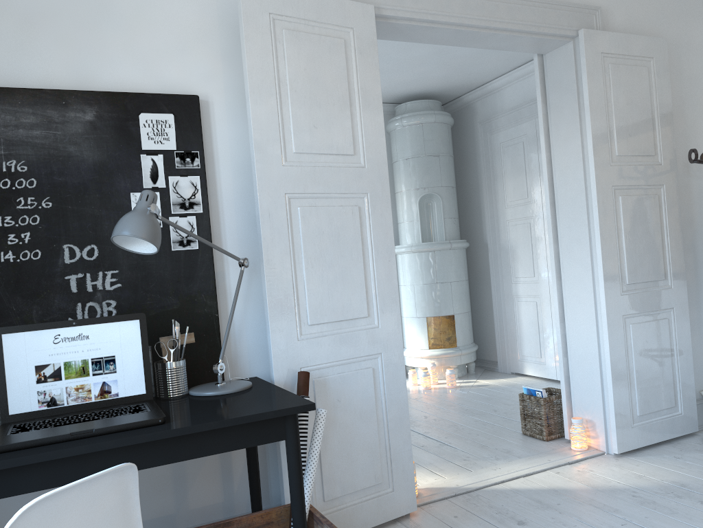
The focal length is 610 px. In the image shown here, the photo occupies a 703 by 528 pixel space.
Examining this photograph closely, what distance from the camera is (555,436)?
12.3ft

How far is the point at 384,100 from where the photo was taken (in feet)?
20.1

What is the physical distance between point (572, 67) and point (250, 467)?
272 cm

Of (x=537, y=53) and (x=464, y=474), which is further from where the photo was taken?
(x=537, y=53)

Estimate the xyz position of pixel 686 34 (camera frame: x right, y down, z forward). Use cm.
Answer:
(208, -150, 378)

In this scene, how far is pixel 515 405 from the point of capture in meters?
4.68

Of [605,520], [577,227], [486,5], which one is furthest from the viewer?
[577,227]

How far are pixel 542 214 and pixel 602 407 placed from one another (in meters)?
2.35

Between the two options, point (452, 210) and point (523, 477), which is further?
point (452, 210)

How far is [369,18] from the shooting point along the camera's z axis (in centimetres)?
276

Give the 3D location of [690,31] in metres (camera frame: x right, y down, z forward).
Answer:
(2.11, -1.52, 3.80)

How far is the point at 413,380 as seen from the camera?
5748 millimetres

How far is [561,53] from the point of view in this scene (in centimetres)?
347

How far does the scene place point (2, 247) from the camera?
7.06 feet

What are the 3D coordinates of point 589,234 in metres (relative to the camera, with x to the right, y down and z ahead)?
(1.33, -0.23, 3.41)

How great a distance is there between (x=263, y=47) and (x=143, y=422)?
1543mm

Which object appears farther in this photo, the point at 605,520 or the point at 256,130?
the point at 605,520

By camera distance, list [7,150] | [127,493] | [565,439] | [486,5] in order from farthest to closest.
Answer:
[565,439] → [486,5] → [7,150] → [127,493]

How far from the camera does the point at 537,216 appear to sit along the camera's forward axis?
5428 mm

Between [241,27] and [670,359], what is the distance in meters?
2.93

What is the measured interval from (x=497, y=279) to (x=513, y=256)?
0.32 meters

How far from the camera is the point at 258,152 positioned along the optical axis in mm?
2432

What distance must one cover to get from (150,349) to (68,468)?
0.63m
